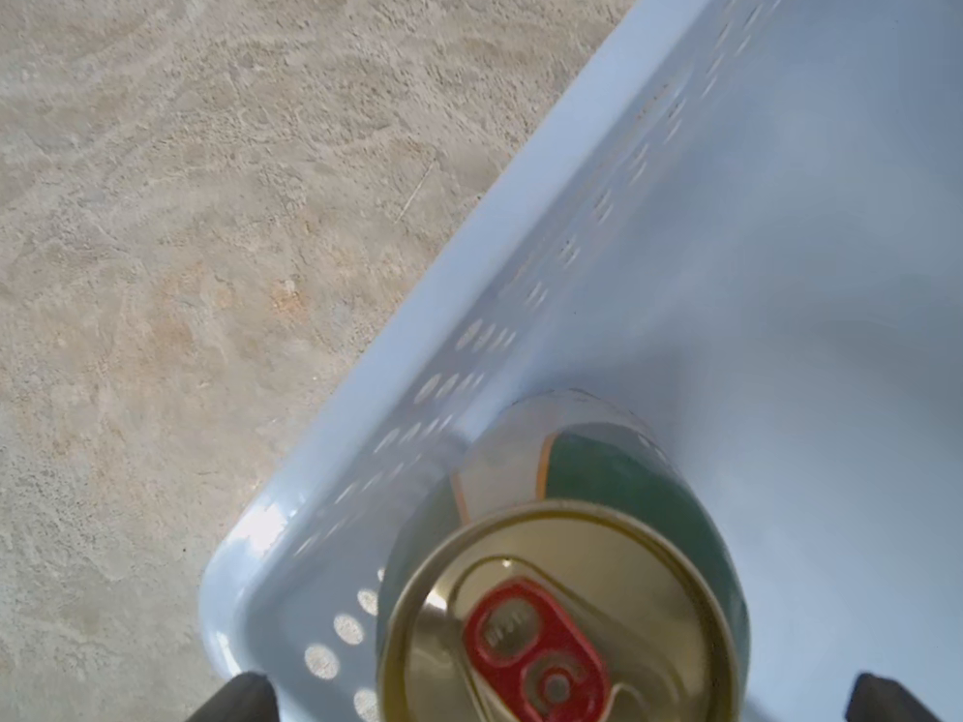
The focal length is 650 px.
(1) Does the hand's line of travel pass the green can at x=565, y=623 at a distance of 0.02 metres or less? Answer yes or no.
Solution: yes
(2) If the hand keeps moving straight where it points, how far until the fingertips are level with the green can at x=565, y=623? Use m.
Solution: 0.008 metres
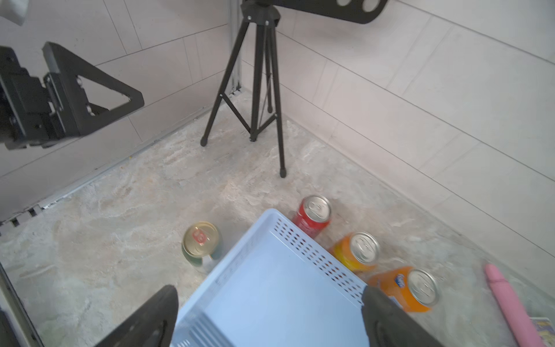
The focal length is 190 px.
(3) If the hand keeps moving straight where it points, how far until the fingertips are level with the orange can at x=355, y=249? Use m.
Solution: 0.188 metres
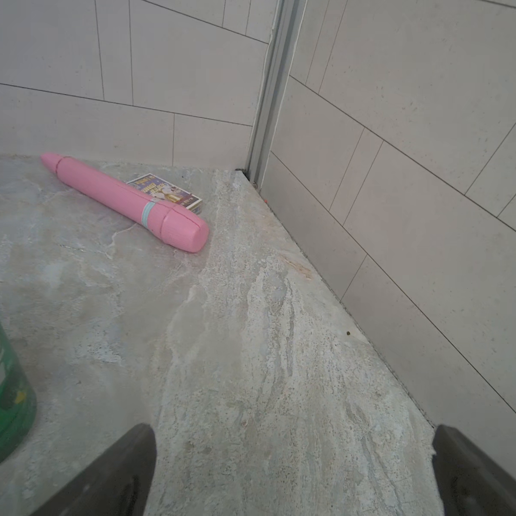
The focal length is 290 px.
(4) If the hand keeps moving straight where it points, how far until the fingertips are level with the pink pen-like stick at x=175, y=224? Use m.
Solution: 0.253 metres
